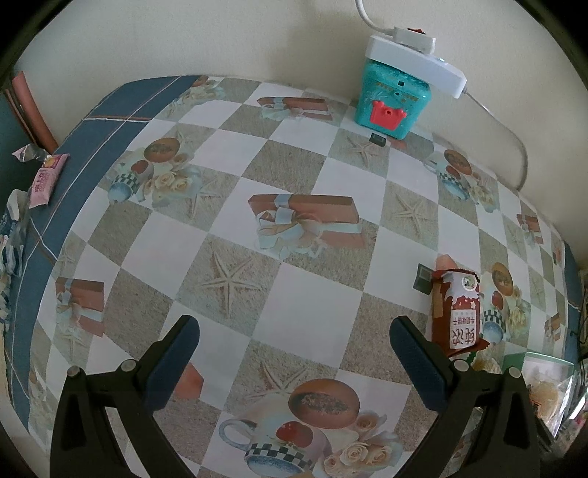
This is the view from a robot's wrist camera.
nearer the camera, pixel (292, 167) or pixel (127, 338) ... pixel (127, 338)
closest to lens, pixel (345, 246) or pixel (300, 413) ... pixel (300, 413)
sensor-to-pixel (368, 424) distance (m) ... 0.13
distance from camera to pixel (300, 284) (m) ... 0.17
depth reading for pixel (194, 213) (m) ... 0.18
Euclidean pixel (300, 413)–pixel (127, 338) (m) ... 0.15
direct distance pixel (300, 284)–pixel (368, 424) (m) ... 0.12
